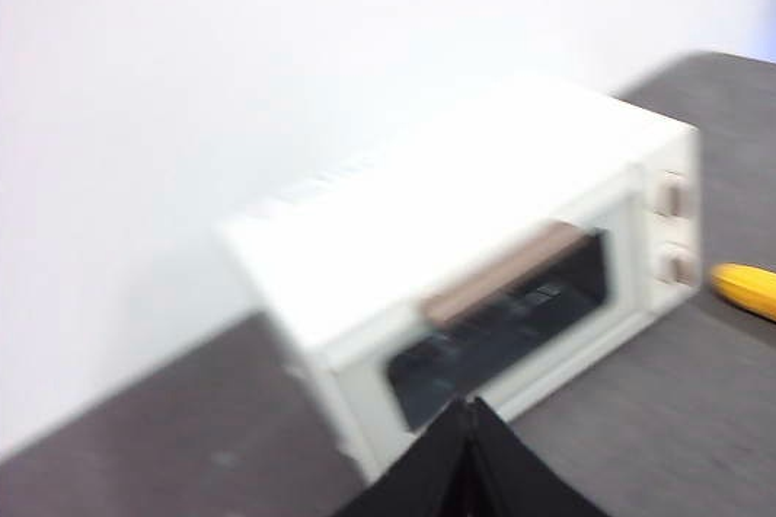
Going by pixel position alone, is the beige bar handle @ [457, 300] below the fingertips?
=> No.
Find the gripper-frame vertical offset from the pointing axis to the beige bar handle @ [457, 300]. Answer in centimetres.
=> Shift 9.8 cm down.
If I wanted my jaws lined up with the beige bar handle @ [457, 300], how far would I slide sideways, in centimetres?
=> Approximately 0.7 cm left.
